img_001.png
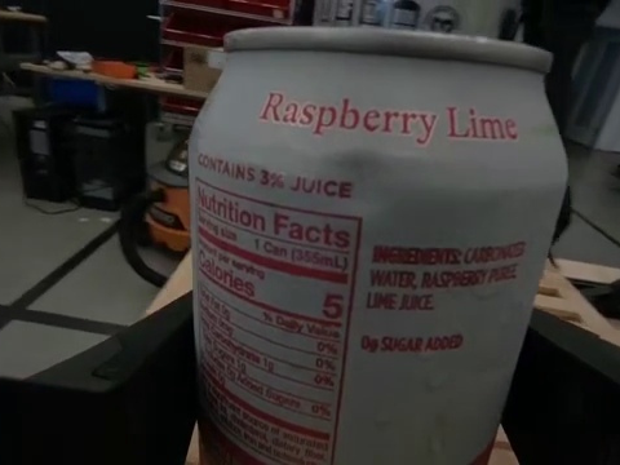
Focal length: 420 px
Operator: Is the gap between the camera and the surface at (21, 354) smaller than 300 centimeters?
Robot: yes
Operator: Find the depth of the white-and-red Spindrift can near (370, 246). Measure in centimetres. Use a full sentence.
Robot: The range from the camera to the white-and-red Spindrift can near (370, 246) is 5.9 centimeters.
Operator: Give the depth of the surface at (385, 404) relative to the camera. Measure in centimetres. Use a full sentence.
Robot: The camera is separated from the surface at (385, 404) by 6.9 centimeters.
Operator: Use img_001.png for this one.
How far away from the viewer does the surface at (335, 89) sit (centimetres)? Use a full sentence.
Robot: The distance between the camera and the surface at (335, 89) comes out to 5.9 centimeters.
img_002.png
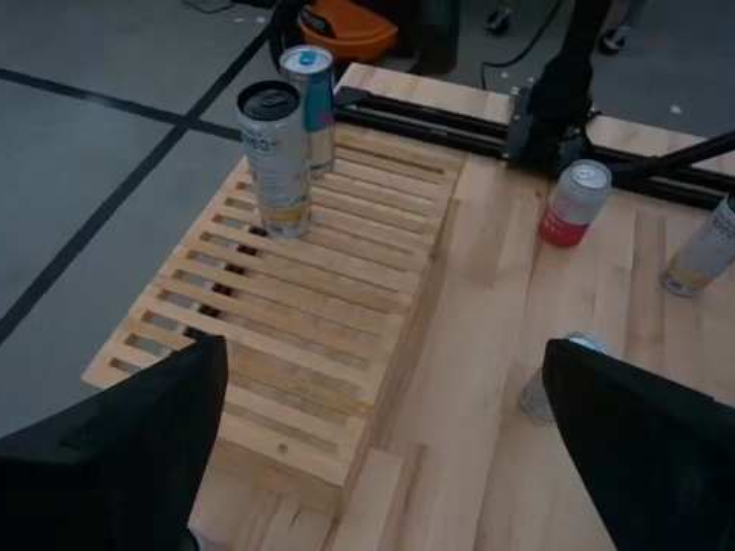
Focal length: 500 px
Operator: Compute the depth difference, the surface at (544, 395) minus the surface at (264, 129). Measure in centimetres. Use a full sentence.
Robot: In this image, the surface at (544, 395) is behind the surface at (264, 129) by roughly 12.5 centimeters.
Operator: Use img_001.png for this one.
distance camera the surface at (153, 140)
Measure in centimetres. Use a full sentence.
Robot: From where the picture was taken, the surface at (153, 140) is about 367.5 centimeters away.
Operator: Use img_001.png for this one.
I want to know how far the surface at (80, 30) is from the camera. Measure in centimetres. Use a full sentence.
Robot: The surface at (80, 30) is at a depth of 330.5 centimeters.
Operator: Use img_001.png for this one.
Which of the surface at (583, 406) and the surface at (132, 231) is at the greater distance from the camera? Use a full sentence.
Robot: Depth comparison of the surface at (583, 406) and the surface at (132, 231): the farther is the surface at (132, 231).
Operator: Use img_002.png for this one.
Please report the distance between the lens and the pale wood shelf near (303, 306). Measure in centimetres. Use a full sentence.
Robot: In camera coordinates, the pale wood shelf near (303, 306) has a depth of 48.0 centimeters.
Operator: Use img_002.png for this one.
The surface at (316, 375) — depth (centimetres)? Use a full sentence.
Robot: Judging by eye, the surface at (316, 375) is 44.0 centimeters from the camera.
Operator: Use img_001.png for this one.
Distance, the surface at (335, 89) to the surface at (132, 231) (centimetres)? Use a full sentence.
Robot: The Euclidean distance from the surface at (335, 89) to the surface at (132, 231) measures 208.2 centimeters.
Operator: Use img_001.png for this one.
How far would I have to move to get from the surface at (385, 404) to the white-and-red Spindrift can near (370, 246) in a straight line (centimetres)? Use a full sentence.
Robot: The surface at (385, 404) and the white-and-red Spindrift can near (370, 246) are 2.9 centimeters apart.
